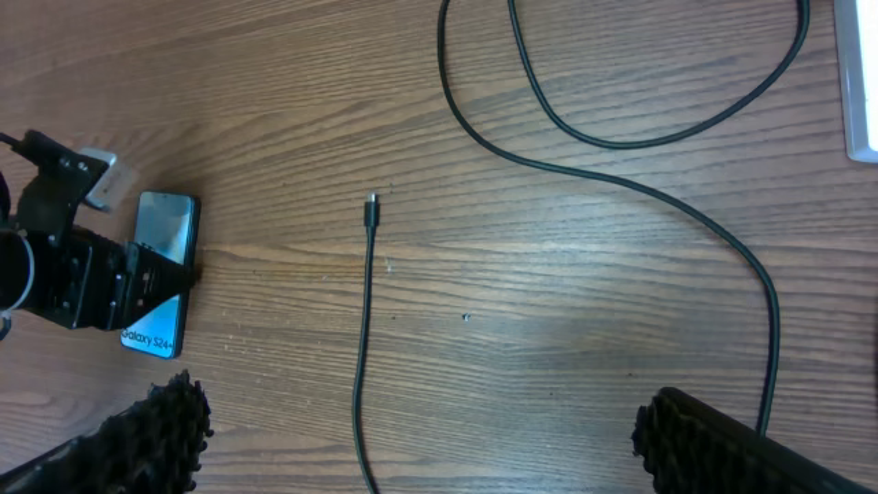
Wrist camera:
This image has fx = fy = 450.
1. In a left-to-right scan of the image, is the white power strip at (x=852, y=50) met before or after the midpoint?
After.
2. With fake shallow focus locked on the nearest part of the scene, which of the phone at (x=166, y=232) or the white power strip at (x=852, y=50) would look crisper?
The white power strip.
3. Suppose the image is cut in two down the middle and only the left piece is saved. Is the white power strip at (x=852, y=50) in the saved piece?
No.
